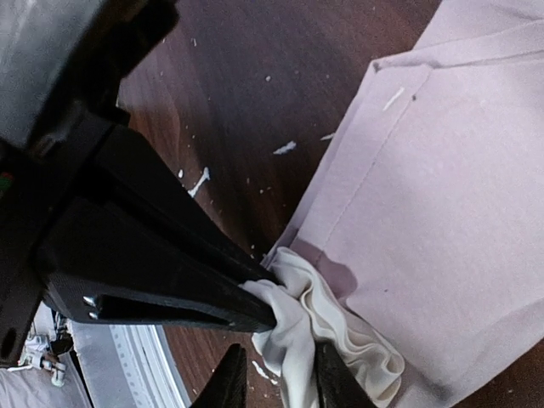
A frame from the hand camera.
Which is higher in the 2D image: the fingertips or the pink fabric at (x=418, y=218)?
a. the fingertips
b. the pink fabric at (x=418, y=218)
b
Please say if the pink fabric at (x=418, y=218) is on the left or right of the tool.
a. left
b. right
b
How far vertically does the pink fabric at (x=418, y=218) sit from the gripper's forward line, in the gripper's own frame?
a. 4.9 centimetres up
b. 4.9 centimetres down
a
